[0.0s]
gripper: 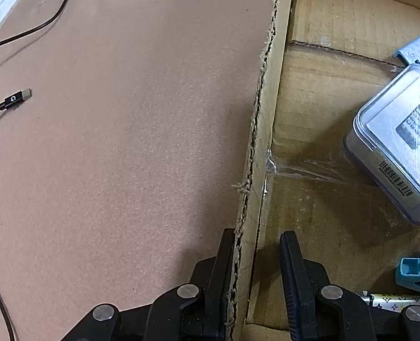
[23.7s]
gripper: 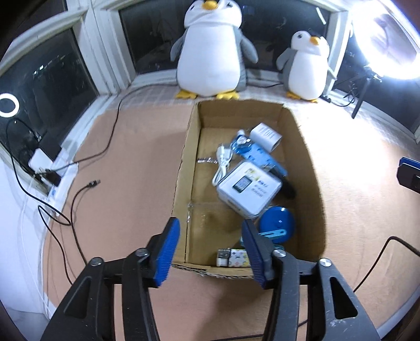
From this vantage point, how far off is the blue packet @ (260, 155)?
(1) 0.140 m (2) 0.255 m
(2)
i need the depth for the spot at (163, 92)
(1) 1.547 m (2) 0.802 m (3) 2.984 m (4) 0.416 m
(4)
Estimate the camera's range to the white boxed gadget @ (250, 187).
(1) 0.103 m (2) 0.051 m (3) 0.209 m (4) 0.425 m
(3)
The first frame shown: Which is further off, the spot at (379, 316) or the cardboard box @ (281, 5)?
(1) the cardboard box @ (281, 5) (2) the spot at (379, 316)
(1)
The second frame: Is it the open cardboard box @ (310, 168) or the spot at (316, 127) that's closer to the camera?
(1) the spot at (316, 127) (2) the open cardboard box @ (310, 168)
(2)
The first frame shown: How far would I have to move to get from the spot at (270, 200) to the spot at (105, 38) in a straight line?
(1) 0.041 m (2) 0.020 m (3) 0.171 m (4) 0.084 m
(3)
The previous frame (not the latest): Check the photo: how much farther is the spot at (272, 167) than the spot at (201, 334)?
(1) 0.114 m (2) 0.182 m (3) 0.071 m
(3)
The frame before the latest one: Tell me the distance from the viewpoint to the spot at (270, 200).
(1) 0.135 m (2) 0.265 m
(1)
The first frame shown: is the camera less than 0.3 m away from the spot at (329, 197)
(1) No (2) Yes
(2)
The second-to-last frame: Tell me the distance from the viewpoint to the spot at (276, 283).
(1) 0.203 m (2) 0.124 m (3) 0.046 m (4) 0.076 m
(2)
